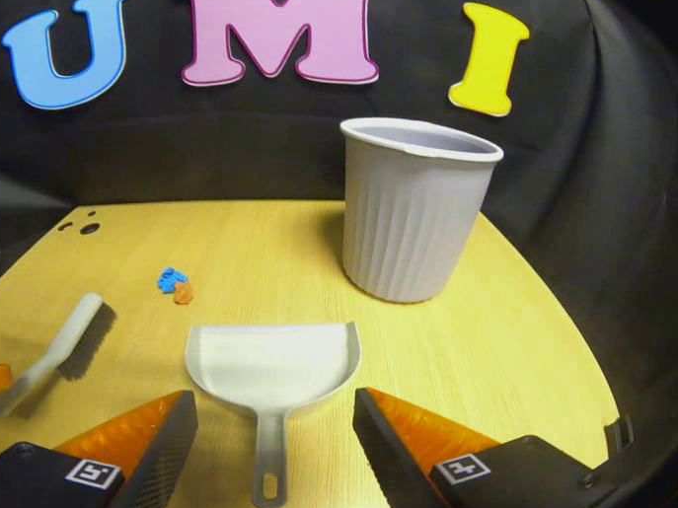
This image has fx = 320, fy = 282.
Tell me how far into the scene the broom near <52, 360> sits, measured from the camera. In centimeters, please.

Close to 24.3 cm.

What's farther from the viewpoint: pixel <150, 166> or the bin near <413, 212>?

Looks like pixel <150, 166>.

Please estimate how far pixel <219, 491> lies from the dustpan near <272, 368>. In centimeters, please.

Around 18.4 cm.

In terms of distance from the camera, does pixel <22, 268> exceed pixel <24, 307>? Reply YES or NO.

YES

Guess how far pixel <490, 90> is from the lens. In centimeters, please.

56.4 cm, roughly.

